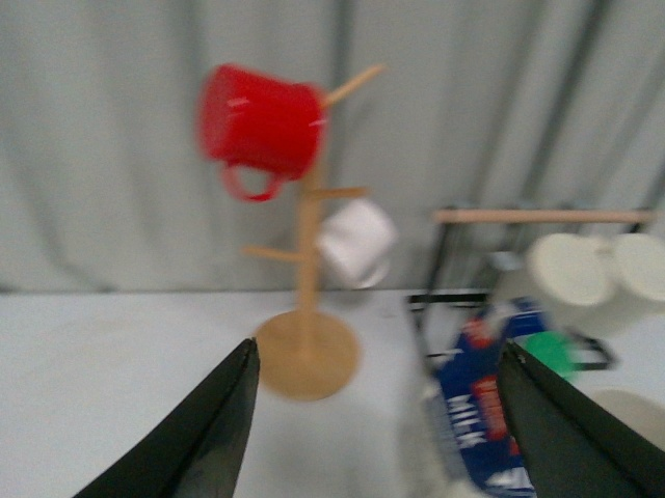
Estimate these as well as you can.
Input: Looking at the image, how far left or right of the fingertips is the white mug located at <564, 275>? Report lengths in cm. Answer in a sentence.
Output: In the left-right direction, the white mug located at <564, 275> is displaced from the claw by 20.5 centimeters to the right.
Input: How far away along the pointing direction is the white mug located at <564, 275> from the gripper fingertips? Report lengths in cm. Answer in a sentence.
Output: For the fingertips to be even with the white mug located at <564, 275>, the arm must advance 24.1 centimeters.
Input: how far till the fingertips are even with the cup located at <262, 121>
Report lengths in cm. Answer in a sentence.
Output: The remaining forward travel before the fingers are even with the cup located at <262, 121> is 20.2 centimeters.
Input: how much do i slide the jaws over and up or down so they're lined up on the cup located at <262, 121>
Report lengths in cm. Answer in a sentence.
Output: The alignment correction needed for the cup located at <262, 121> in the end effector's frame is 5.4 centimeters to the left and 0.9 centimeters up.
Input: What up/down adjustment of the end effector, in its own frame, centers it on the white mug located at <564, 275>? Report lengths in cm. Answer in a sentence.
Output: In the gripper frame, the vertical correction needed to align with the white mug located at <564, 275> is 13.6 centimeters down.
